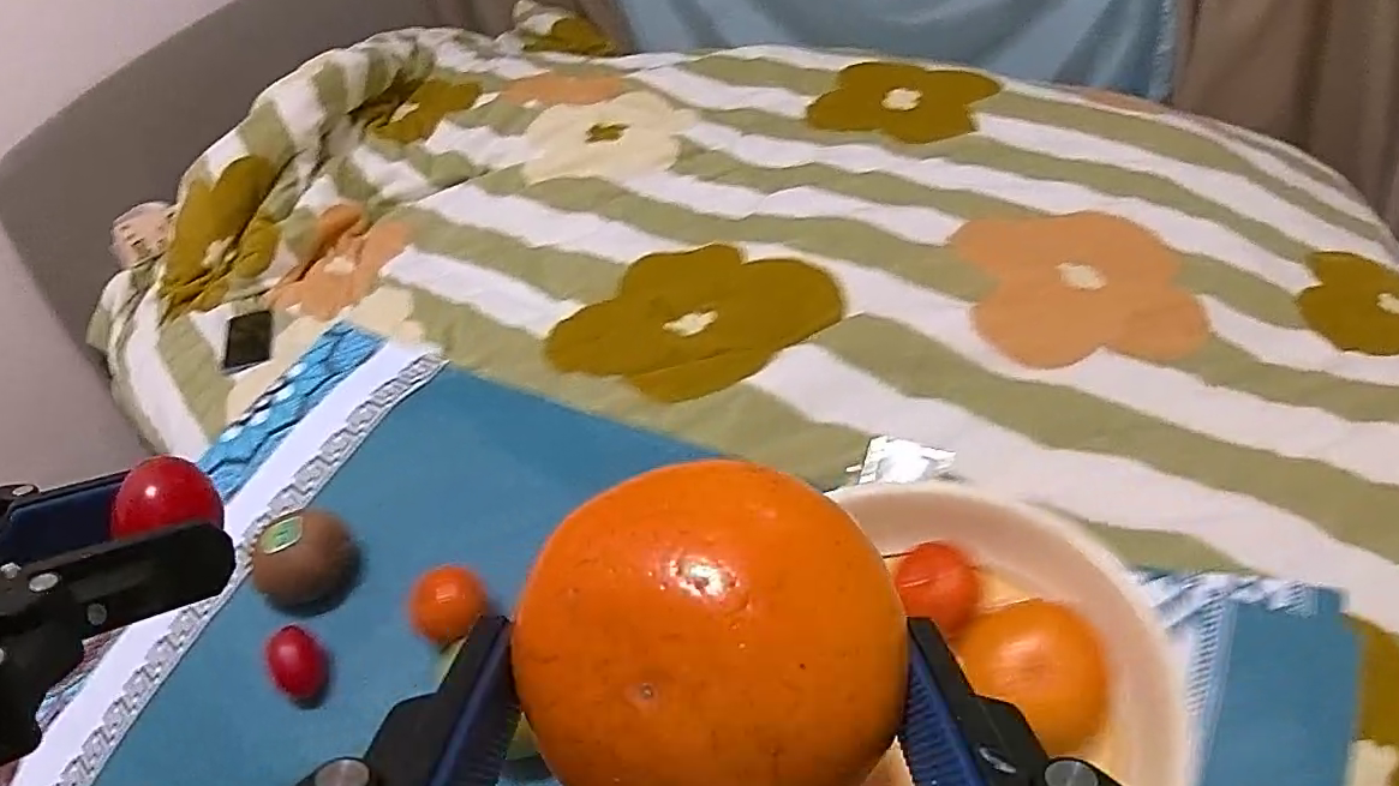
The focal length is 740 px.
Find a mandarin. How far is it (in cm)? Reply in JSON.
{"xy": [709, 631], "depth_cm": 8.9}
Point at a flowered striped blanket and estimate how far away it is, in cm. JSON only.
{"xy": [1149, 323], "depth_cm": 62.4}
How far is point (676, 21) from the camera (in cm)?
147.2
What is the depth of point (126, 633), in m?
0.342
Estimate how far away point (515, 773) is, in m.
0.268
